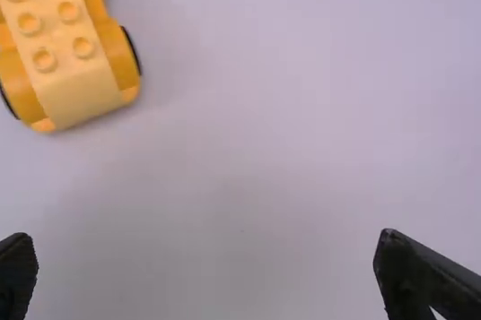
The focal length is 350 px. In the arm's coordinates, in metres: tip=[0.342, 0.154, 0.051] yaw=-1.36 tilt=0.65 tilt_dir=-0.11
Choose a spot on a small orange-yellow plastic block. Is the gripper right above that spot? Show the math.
Small orange-yellow plastic block: pixel (66, 64)
Spot straight below the gripper: (165, 217)
Gap right in the image ≈ -0.045 m
Gap up in the image ≈ 0.065 m
Image right, in the arm's axes = (cos(yaw), sin(yaw)) = (cos(-1.36), sin(-1.36)) = (0.209, -0.978)
Image up, in the arm's axes = (-sin(yaw), cos(yaw)) = (0.978, 0.209)
Move = gap right × image right + gap up × image up = -0.045 × (0.209, -0.978) + 0.065 × (0.978, 0.209) = (0.054, 0.058) m
Target = tip + move = (0.342, 0.154) + (0.054, 0.058) = (0.396, 0.212) m
Length of the move = √(0.054² + 0.058²) = 0.079 m
Lined up (within 0.02 m)? 0.079 ≥ 0.02, so no
